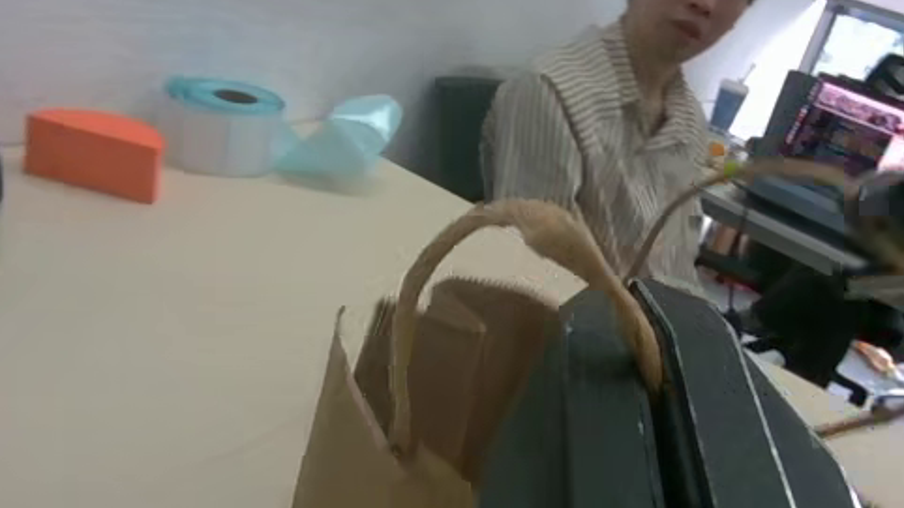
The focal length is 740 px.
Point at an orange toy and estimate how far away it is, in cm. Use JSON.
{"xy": [128, 160], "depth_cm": 58.5}
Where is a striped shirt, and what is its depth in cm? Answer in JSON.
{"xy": [567, 137], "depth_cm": 90.0}
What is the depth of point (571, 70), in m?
0.918
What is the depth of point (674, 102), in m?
1.018
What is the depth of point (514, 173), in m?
0.905
